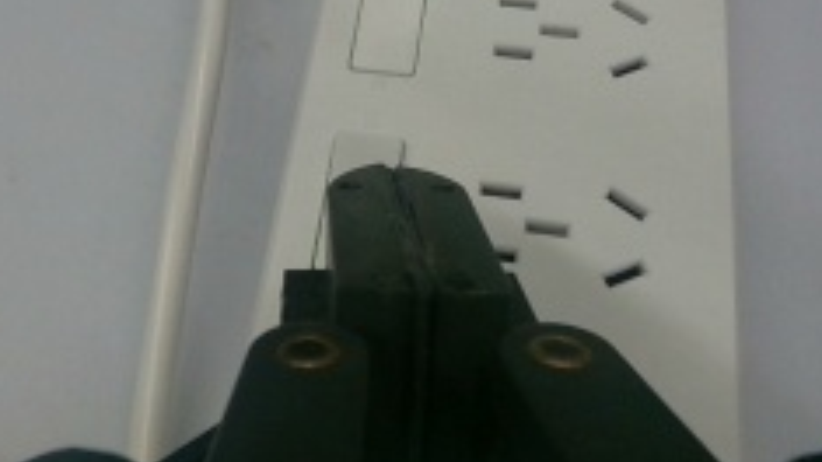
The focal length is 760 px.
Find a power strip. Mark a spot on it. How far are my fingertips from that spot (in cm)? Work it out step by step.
Where the fingertips would meet: at (384, 229), depth ≈ 11.2 cm
Power strip: at (519, 64), depth ≈ 15.5 cm
Ahead = object depth - fingertip depth = 15.5 - 11.2 = 4.3 cm
Right of the fingertips ≈ 3.1 cm
Down from the fingertips ≈ -3.1 cm
Distance = √(ahead² + right² + down²) = √(4.3² + 3.1² + (-3.1)²) = 6.1 cm
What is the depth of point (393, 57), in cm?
15.8
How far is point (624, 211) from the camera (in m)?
0.142
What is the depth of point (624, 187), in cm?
14.4
